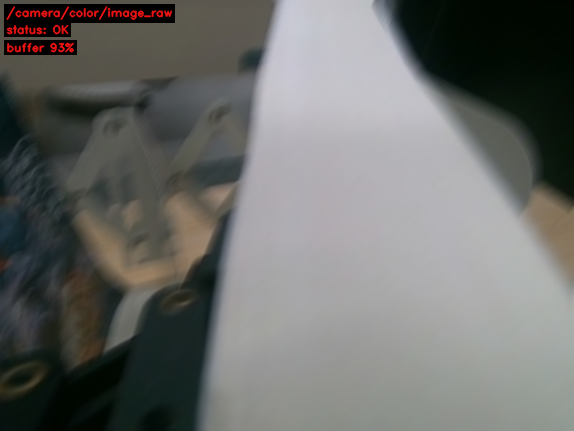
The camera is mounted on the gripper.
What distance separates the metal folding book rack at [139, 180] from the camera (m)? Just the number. 0.266
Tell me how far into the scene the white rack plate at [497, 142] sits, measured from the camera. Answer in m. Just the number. 0.248
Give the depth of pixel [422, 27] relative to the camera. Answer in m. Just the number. 1.325
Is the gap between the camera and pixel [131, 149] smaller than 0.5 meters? yes
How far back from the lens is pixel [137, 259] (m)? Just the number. 0.310
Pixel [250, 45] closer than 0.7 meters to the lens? no
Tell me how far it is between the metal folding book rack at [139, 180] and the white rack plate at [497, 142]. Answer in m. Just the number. 0.238
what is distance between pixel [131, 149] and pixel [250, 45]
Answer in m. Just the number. 1.332
